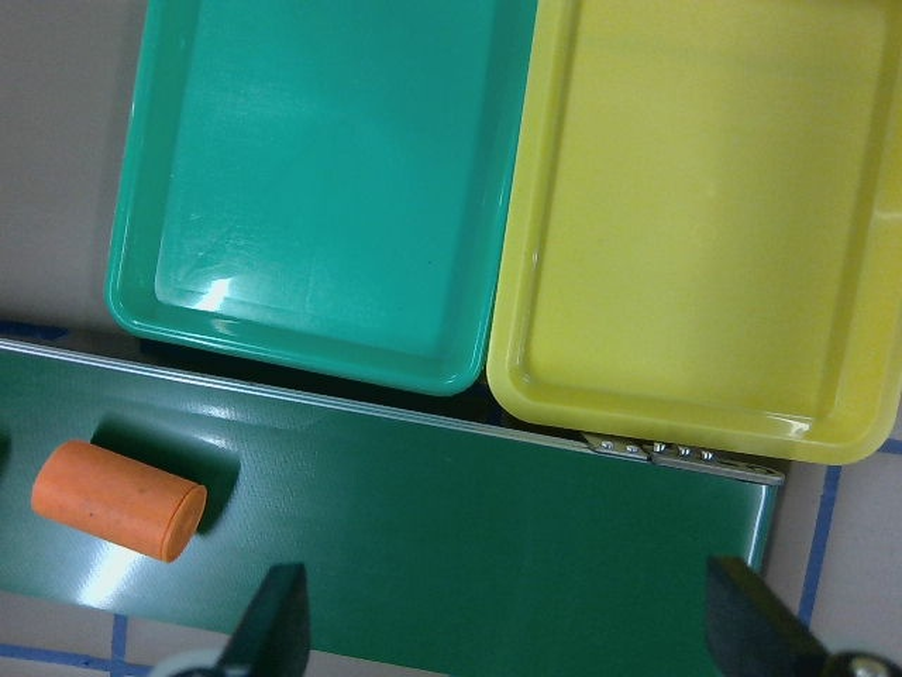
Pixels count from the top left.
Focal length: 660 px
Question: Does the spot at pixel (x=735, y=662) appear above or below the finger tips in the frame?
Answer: Below.

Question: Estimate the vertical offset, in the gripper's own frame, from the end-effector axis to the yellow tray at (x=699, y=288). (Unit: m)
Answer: 0.06 m up.

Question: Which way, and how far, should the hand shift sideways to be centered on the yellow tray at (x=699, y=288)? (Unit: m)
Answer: 0.15 m right.

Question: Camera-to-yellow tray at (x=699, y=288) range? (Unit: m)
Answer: 0.44 m.

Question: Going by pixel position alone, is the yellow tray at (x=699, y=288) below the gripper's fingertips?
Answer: No.

